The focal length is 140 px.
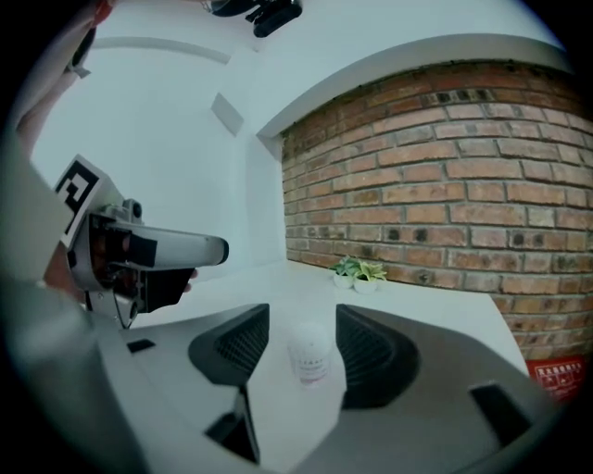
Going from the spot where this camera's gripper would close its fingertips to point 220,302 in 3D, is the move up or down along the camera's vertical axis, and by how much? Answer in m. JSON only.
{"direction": "down", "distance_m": 0.130}

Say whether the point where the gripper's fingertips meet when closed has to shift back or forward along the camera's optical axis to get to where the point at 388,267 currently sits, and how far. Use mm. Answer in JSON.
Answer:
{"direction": "forward", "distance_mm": 279}

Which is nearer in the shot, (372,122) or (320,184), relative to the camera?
(372,122)

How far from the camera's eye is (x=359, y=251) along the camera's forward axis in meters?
0.454

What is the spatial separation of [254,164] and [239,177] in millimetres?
95

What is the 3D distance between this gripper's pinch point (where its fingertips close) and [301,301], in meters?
0.255

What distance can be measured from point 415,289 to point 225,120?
1.091m

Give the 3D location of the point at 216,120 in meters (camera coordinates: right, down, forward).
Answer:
(-0.465, -0.640, 0.571)

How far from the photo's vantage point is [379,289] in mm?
343

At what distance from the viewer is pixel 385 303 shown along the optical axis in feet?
0.917

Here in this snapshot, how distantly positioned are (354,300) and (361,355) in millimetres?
278

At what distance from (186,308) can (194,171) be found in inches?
23.54

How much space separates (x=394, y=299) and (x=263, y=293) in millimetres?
350

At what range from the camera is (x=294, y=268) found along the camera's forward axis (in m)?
0.582

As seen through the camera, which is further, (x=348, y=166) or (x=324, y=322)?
(x=348, y=166)

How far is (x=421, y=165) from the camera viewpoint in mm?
289

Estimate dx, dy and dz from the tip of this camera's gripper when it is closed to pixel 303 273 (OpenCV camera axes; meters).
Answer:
(0.018, 0.089, 0.416)

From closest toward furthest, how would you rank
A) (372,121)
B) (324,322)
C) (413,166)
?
(324,322)
(413,166)
(372,121)

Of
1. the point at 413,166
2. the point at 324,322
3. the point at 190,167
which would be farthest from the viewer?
the point at 190,167

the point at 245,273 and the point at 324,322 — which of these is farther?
the point at 245,273

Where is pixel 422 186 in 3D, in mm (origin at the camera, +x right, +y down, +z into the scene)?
(332, -136, 296)

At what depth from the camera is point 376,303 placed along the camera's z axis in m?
0.287

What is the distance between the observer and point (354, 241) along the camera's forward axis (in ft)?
1.519

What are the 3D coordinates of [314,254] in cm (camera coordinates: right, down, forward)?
(6.0, 7.6, 59.6)

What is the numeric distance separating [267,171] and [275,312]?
0.624 m

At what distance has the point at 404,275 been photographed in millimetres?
352

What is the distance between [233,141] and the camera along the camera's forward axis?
65.1 cm
